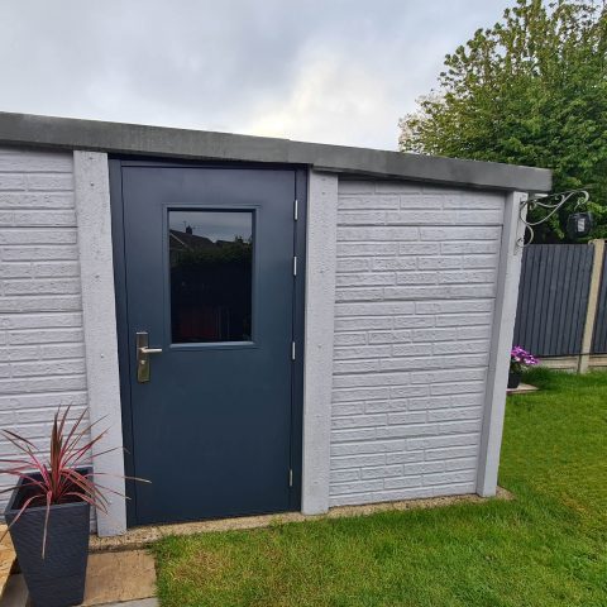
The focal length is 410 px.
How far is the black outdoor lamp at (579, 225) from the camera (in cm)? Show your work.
Endpoints: (579, 211), (579, 238)
True size ~ 19.0 cm
Size in pixels = 238 - 211 = 27 px
Depth = focal length * true size / size in pixels = 410 * 19.0 / 27 = 288.5 cm
